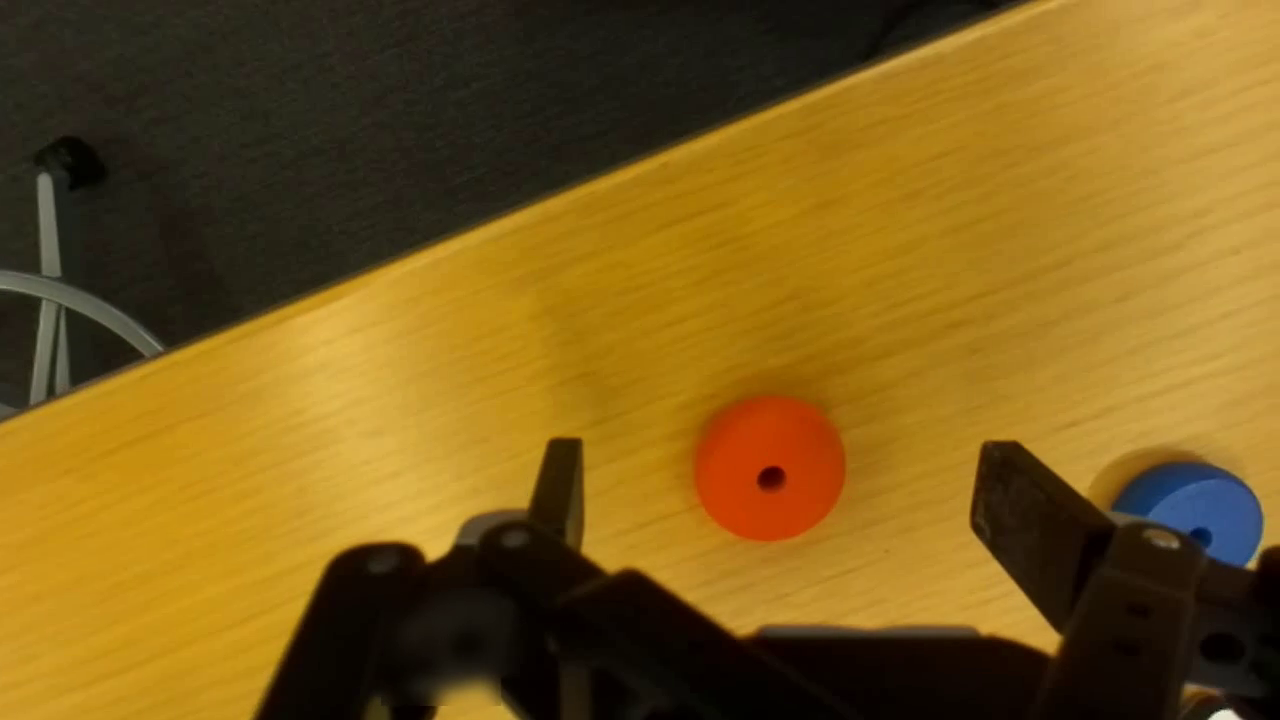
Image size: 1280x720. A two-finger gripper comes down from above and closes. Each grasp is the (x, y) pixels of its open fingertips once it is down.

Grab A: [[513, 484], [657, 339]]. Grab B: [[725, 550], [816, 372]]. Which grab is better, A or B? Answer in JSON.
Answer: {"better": "B", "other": "misses"}

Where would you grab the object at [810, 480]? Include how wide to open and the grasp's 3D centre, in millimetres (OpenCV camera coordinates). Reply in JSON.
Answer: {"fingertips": [[660, 445], [872, 483]], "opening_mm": 57, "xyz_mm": [32, 26, 188]}

